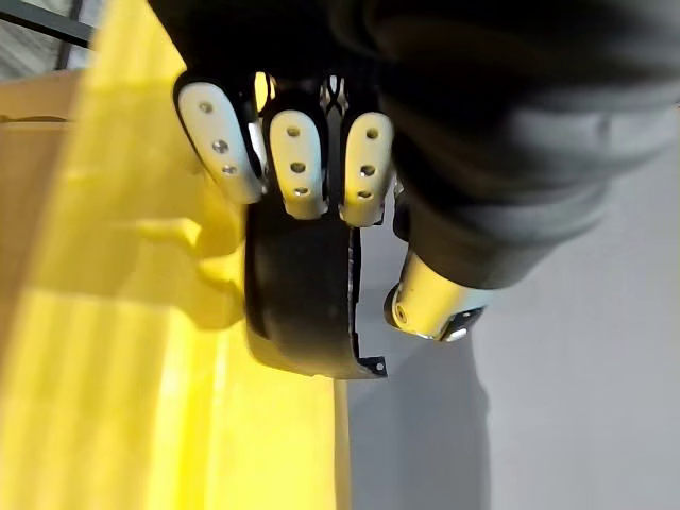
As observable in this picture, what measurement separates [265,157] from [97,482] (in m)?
0.108

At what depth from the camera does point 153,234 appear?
0.505 ft

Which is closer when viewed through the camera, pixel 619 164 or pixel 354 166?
pixel 619 164

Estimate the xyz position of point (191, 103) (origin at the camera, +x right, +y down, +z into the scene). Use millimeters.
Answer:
(-40, -41, 82)

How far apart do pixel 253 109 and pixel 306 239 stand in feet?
0.149

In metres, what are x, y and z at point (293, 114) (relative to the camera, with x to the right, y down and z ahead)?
(-0.015, -0.041, 0.088)

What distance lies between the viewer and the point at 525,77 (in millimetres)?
48

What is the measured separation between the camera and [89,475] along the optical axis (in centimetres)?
9.0

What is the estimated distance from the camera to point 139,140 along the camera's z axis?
172mm

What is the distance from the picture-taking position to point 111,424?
0.307 ft

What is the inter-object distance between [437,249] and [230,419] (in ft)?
0.443

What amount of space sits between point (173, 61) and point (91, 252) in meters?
0.117

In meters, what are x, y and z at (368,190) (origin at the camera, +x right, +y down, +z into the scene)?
(0.006, -0.024, 0.103)

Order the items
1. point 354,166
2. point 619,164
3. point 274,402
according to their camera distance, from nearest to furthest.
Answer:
point 619,164
point 354,166
point 274,402

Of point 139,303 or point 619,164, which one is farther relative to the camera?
point 139,303

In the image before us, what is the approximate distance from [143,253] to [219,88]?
10.3cm

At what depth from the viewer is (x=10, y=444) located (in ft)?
0.318

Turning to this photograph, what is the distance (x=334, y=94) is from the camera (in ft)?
0.307

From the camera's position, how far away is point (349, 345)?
131mm

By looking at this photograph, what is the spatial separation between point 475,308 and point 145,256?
0.146m

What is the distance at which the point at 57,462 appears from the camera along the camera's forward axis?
0.093 m

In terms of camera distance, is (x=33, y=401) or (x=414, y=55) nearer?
(x=414, y=55)

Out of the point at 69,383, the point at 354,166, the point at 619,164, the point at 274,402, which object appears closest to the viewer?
the point at 619,164
